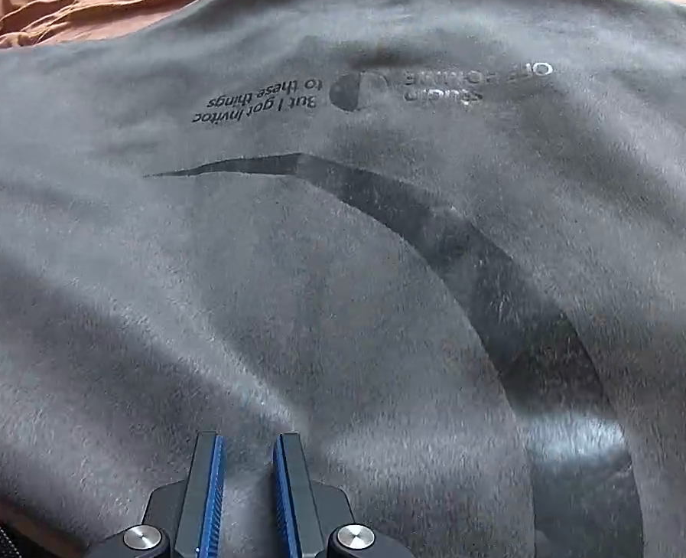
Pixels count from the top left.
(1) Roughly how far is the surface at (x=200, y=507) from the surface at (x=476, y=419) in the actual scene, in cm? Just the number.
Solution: 6.6
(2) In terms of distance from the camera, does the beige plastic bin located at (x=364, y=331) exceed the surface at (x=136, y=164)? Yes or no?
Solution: Not in frame.
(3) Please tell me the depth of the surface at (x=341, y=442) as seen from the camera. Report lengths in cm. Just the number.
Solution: 11.1
